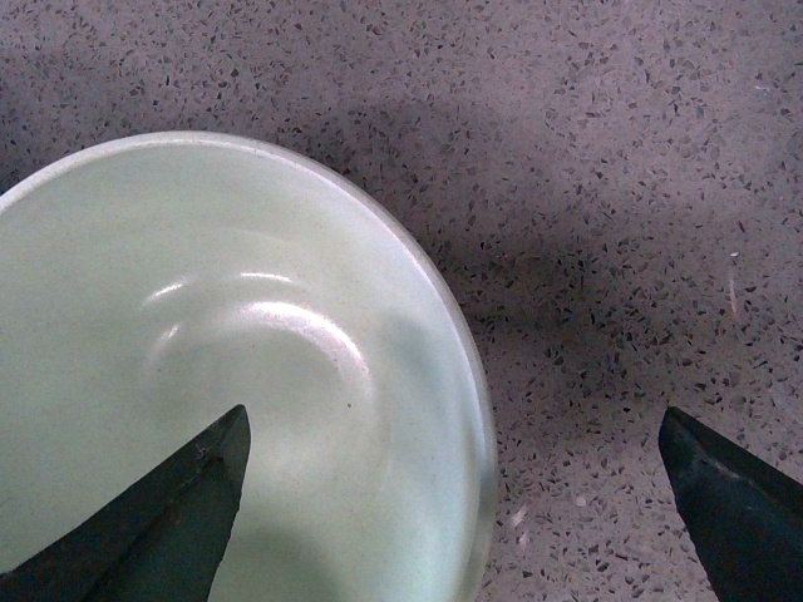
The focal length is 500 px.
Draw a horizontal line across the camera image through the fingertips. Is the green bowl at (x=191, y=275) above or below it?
above
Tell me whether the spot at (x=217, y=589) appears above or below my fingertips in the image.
below
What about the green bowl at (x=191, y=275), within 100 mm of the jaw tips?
yes
